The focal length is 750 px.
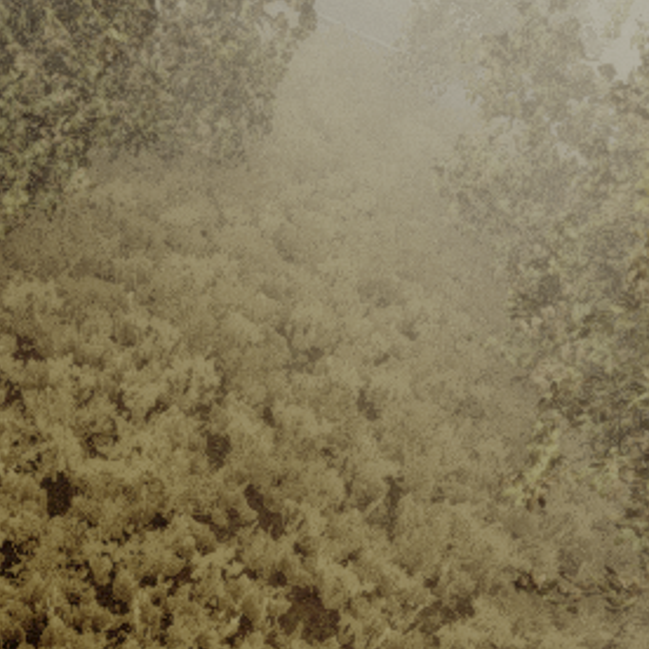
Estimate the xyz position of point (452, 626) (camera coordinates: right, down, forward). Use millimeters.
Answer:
(1139, 2676, 6295)

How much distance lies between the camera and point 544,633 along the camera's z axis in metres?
6.54

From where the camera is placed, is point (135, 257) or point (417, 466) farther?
point (135, 257)

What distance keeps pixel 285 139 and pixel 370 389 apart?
6594 millimetres

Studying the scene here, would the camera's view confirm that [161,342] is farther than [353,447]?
Yes

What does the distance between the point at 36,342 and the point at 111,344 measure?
77 centimetres

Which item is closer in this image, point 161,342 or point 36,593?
point 36,593

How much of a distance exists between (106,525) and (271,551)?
56.7 inches

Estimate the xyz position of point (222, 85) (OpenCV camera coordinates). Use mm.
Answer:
(-1446, -3169, 11357)

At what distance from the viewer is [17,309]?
824 cm

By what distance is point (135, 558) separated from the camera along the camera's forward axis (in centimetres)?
591

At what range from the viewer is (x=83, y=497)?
6677 mm

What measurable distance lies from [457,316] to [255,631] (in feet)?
21.1

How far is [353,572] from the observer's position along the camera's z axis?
6.75 metres

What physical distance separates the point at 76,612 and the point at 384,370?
4.90 m

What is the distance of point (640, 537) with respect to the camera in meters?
6.29

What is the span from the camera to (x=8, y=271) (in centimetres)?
836

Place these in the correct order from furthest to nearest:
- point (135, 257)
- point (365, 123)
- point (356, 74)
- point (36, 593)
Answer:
1. point (356, 74)
2. point (365, 123)
3. point (135, 257)
4. point (36, 593)

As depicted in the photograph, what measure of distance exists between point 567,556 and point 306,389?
3.54m

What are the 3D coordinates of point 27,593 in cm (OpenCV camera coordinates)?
(-227, 205, 536)

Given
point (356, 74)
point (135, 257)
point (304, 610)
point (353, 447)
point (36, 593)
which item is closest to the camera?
point (36, 593)

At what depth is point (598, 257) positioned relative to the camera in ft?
29.9

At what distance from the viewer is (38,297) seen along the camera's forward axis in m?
8.07
